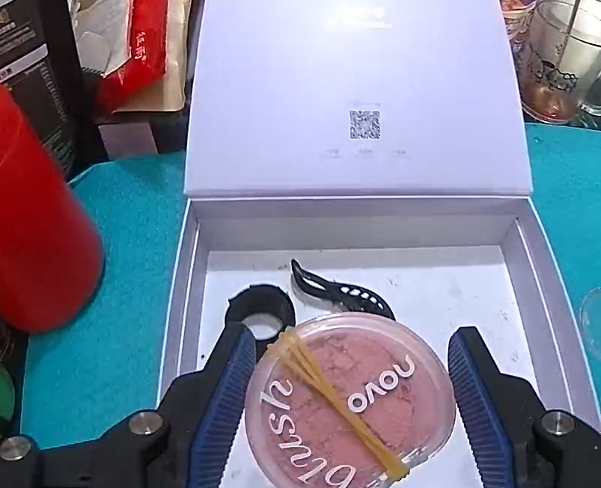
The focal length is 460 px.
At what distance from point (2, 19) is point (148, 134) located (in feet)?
0.496

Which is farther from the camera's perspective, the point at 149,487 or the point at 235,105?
the point at 235,105

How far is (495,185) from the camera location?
0.270 meters

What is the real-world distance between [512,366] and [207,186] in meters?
0.220

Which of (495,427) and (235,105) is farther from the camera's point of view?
(235,105)

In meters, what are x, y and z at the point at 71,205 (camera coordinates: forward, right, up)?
(0.275, -0.151, 0.023)

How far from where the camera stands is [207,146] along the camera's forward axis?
276 millimetres

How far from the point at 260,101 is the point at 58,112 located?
0.516 ft

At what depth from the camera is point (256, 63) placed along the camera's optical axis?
0.283 metres

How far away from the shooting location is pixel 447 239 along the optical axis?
30.7 centimetres

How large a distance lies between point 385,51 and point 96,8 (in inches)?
8.89

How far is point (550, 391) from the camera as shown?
23.8 cm

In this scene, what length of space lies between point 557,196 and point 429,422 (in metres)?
0.300

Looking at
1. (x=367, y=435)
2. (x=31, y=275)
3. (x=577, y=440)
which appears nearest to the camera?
(x=577, y=440)

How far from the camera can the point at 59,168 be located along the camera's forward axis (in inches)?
12.88

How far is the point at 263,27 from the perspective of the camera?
0.943 feet

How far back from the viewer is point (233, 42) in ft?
0.939

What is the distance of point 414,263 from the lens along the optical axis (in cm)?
30.7

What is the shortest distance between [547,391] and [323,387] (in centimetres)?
20.2

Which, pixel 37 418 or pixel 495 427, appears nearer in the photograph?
pixel 495 427

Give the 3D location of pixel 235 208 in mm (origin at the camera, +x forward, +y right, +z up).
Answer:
(280, -40, 22)

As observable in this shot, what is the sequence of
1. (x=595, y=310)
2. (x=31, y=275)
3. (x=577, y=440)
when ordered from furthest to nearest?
(x=595, y=310)
(x=31, y=275)
(x=577, y=440)

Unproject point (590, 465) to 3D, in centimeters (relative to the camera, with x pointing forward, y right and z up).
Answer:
(6.0, 4.8, -3.9)
